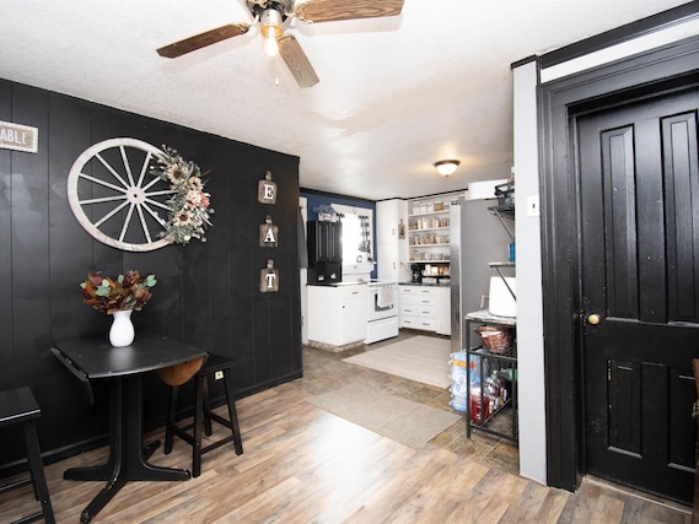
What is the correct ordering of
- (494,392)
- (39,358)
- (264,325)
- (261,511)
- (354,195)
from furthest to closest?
(354,195), (264,325), (494,392), (39,358), (261,511)

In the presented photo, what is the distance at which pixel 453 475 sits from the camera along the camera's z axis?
2.11m

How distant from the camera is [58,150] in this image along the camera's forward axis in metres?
2.26

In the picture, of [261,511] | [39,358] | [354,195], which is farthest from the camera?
[354,195]

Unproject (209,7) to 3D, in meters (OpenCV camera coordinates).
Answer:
(-0.62, -1.12, 1.57)

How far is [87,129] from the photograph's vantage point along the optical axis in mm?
2386

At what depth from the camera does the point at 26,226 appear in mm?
2138

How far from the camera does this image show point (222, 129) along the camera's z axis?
2.98m

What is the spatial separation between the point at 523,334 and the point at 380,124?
193cm

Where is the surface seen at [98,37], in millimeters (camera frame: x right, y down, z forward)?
(-1237, -1108, 1728)

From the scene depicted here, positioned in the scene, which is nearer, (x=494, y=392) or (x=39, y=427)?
(x=39, y=427)

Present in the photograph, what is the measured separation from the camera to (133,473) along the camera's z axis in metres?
2.00

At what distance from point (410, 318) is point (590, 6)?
493 centimetres

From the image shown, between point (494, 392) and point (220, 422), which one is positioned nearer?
point (220, 422)

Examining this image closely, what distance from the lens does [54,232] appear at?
2242 millimetres

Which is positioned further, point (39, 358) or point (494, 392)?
point (494, 392)

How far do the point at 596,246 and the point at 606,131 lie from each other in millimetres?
614

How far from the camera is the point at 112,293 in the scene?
1.99 metres

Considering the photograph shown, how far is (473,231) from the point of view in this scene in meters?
3.15

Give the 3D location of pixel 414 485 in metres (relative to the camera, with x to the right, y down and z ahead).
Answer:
(0.36, 1.23, 2.02)

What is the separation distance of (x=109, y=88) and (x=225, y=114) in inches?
29.2

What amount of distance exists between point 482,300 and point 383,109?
173 cm

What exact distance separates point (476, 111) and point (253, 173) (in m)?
1.98
